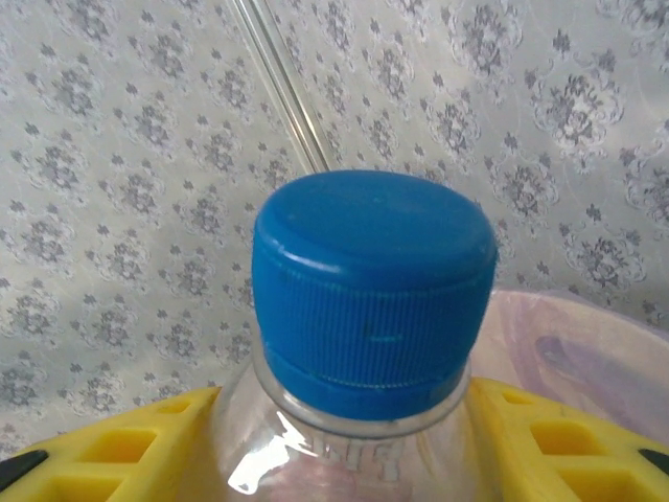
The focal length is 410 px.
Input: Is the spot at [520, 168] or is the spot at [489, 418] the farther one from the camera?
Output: The spot at [520, 168]
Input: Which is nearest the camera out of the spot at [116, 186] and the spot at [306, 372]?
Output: The spot at [306, 372]
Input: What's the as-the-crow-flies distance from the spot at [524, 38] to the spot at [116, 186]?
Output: Roughly 45.8 centimetres
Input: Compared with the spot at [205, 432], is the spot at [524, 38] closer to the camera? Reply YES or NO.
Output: NO
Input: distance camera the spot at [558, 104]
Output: Roughly 29.4 centimetres
